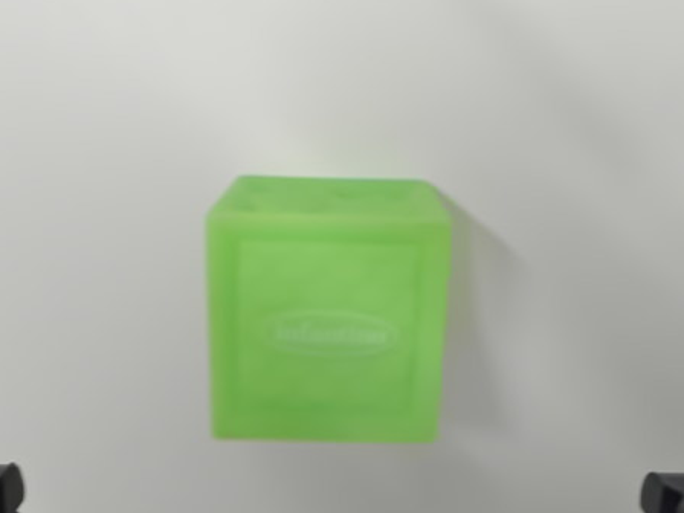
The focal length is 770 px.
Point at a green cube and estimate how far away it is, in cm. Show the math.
Location: (327, 269)
Opposite edges: (209, 309), (445, 309)
Span in pixels = 445 - 209 = 236 px
Actual span ≈ 5.2 cm
Distance = focal length * actual span / span in pixels = 770 * 5.2 / 236 = 17.0 cm
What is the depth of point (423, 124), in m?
0.211
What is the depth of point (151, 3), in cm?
20.2
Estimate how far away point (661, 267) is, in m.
0.222
